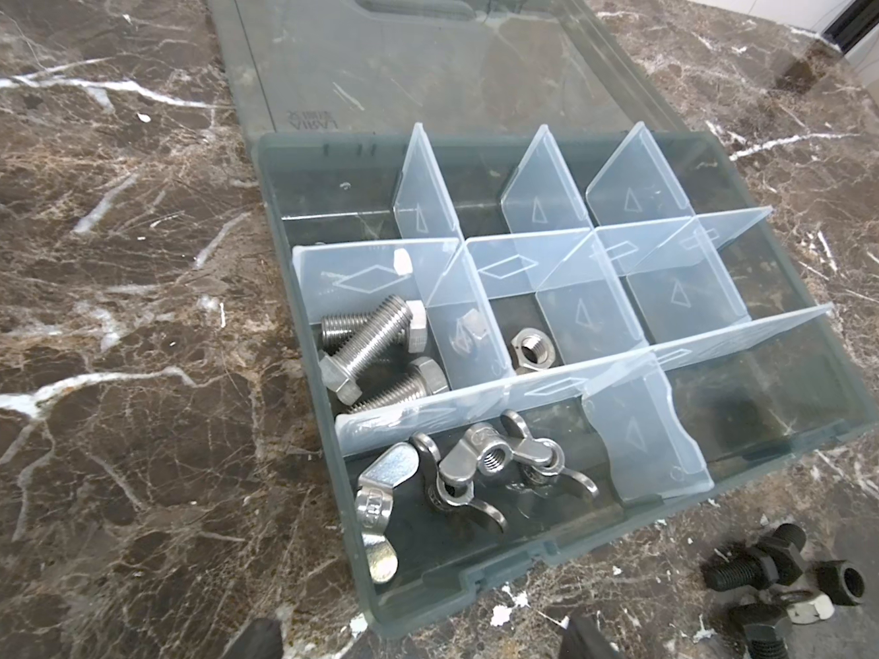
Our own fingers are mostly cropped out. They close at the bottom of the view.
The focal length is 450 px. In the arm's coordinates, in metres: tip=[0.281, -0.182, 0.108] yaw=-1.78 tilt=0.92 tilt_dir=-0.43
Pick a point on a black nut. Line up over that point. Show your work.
Black nut: pixel (843, 580)
Going straight down, the gripper lands at: (371, 629)
Error right in the picture ≈ 0.282 m
Error up in the picture ≈ 0.018 m
Picture right, in the arm's axes = (cos(yaw), sin(yaw)) = (cos(-1.78), sin(-1.78)) = (-0.208, -0.978)
Picture up, in the arm's axes = (-sin(yaw), cos(yaw)) = (0.978, -0.208)
Move = error right * picture right + error up * picture up = 0.282 * (-0.208, -0.978) + 0.018 * (0.978, -0.208) = (-0.041, -0.280) m
New position = tip + move = (0.281, -0.182) + (-0.041, -0.280) = (0.240, -0.462) m
Length of the move = sqrt((-0.041)^2 + (-0.280)^2) = 0.283 m
Already lined up (within 0.02 m)? 0.283 >= 0.02, so no
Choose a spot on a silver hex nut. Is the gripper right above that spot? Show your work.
Silver hex nut: pixel (534, 348)
Going straight down, the gripper lands at: (371, 629)
Error right in the picture ≈ 0.092 m
Error up in the picture ≈ 0.129 m
Picture right, in the arm's axes = (cos(yaw), sin(yaw)) = (cos(-1.78), sin(-1.78)) = (-0.208, -0.978)
Picture up, in the arm's axes = (-sin(yaw), cos(yaw)) = (0.978, -0.208)
Move = error right * picture right + error up * picture up = 0.092 * (-0.208, -0.978) + 0.129 * (0.978, -0.208) = (0.107, -0.117) m
New position = tip + move = (0.281, -0.182) + (0.107, -0.117) = (0.388, -0.299) m
Length of the move = sqrt(0.107^2 + (-0.117)^2) = 0.159 m
Lined up (within 0.02 m)? 0.159 >= 0.02, so no
